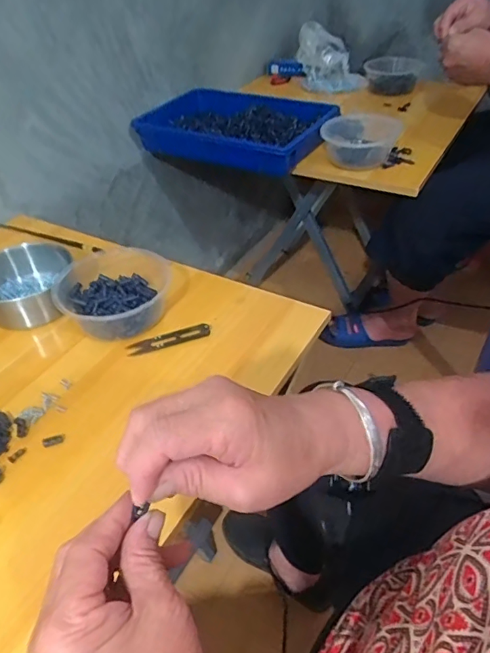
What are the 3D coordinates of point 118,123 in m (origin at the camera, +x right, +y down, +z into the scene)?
(-0.235, -0.374, 0.914)

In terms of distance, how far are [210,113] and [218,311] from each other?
1.688 feet

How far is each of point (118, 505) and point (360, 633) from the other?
0.184m

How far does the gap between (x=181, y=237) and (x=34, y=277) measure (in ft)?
1.885

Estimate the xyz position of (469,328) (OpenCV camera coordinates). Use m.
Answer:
(0.517, 0.006, 1.124)

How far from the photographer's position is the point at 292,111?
0.891 m

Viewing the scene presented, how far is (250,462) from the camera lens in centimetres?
23.0

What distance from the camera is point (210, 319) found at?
598mm

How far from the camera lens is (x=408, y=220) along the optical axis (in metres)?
0.876

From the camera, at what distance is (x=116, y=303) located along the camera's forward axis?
59.1 cm

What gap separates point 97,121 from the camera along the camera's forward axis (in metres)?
0.878

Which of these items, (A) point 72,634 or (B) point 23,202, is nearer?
(A) point 72,634

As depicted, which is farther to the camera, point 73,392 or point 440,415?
point 73,392

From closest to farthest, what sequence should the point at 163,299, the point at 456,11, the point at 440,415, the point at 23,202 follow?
1. the point at 440,415
2. the point at 163,299
3. the point at 456,11
4. the point at 23,202

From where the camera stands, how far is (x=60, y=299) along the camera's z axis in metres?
0.570

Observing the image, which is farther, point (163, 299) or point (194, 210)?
point (194, 210)

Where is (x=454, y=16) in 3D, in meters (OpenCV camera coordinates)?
(0.285, -0.422, 0.690)

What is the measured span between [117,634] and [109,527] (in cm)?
4.7

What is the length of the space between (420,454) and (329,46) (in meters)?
0.912

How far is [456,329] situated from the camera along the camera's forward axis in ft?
3.729

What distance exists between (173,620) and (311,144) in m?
0.779

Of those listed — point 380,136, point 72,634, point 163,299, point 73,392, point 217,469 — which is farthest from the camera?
point 380,136

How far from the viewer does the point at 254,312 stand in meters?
0.603
